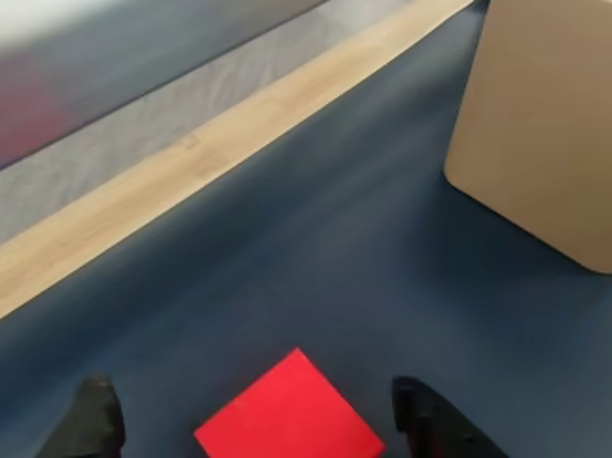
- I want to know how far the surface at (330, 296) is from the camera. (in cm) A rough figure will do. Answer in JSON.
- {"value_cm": 23}
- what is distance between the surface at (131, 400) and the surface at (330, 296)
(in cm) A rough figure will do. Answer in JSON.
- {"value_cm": 6}
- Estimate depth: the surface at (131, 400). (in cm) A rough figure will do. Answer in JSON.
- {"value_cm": 21}
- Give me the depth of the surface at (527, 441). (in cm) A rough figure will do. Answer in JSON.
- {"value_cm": 19}
